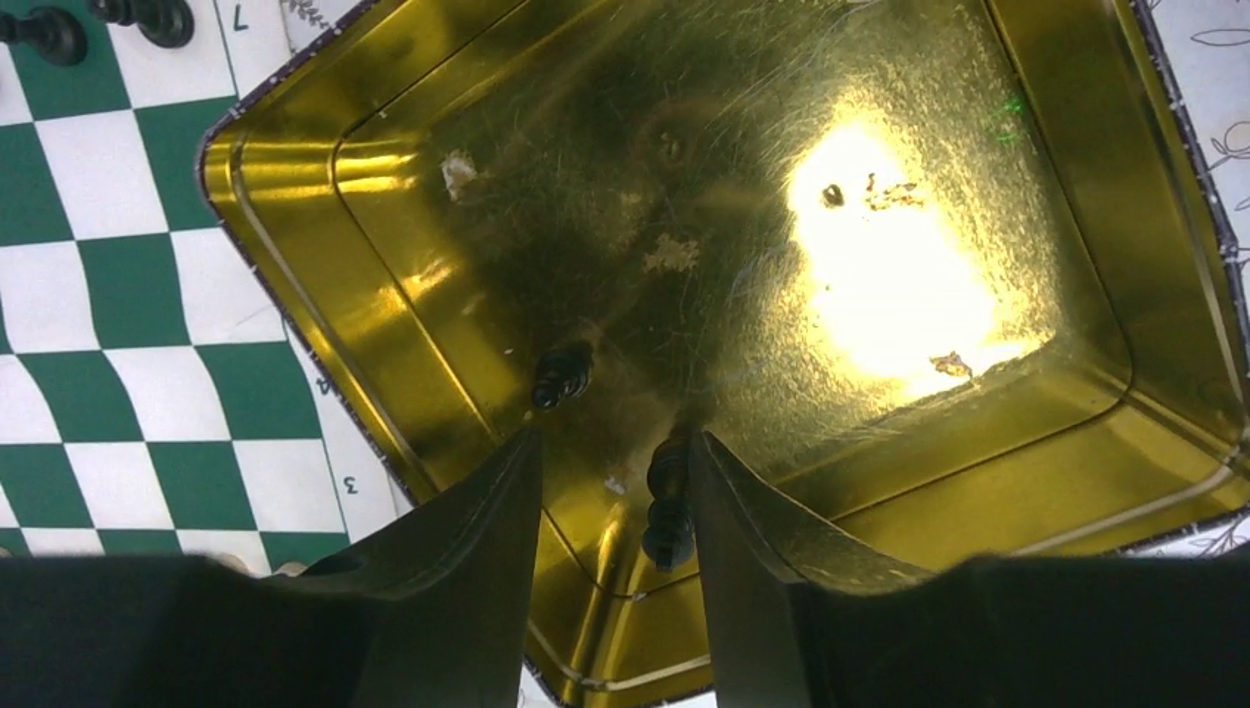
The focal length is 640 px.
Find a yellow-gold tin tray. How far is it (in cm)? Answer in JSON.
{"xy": [843, 205], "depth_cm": 16.4}
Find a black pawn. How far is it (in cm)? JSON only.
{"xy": [49, 30], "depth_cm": 18.6}
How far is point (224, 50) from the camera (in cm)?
18.1
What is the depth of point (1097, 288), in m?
0.161
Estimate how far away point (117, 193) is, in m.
0.201
